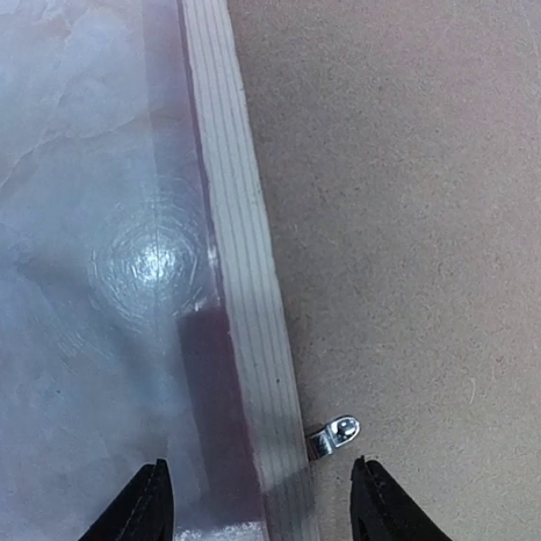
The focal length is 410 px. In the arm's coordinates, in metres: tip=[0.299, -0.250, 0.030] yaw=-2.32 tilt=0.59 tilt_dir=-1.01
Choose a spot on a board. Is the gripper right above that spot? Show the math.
Board: at (440, 232)
Where the gripper would land: (256, 474)
Gap right in the image: about 0.063 m
Gap up in the image: about 0.066 m
Image right, in the arm's axes = (cos(yaw), sin(yaw)) = (cos(-2.32), sin(-2.32)) = (-0.681, -0.732)
Image up, in the arm's axes = (-sin(yaw), cos(yaw)) = (0.732, -0.681)
Move = gap right * image right + gap up * image up = 0.063 * (-0.681, -0.732) + 0.066 * (0.732, -0.681) = (0.005, -0.091) m
Goal = tip + move = (0.299, -0.250) + (0.005, -0.091) = (0.304, -0.341) m
Distance to move = sqrt(0.005^2 + (-0.091)^2) = 0.091 m
Lined up (within 0.02 m)? 0.091 >= 0.02, so no
